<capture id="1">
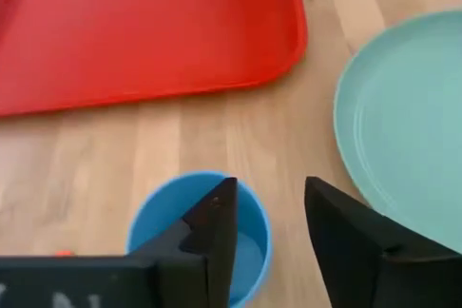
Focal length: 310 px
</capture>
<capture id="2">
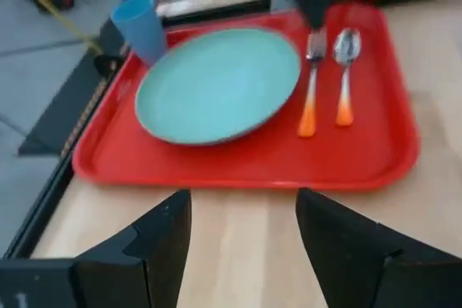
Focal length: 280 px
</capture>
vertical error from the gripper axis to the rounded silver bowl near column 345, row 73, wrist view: 1.3 inches up
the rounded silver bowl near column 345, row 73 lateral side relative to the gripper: right
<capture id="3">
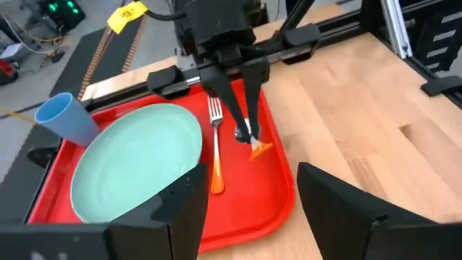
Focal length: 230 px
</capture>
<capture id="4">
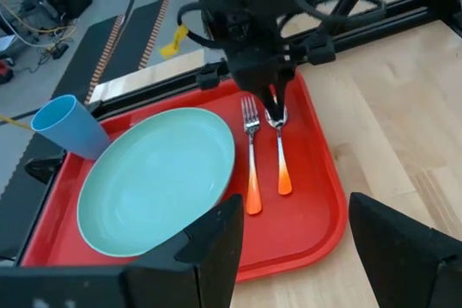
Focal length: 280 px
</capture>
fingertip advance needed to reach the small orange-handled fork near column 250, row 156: 11.4 inches
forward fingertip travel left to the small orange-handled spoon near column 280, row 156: 10.8 inches
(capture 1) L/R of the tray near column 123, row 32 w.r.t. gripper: left
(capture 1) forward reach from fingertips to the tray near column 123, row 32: 13.0 inches
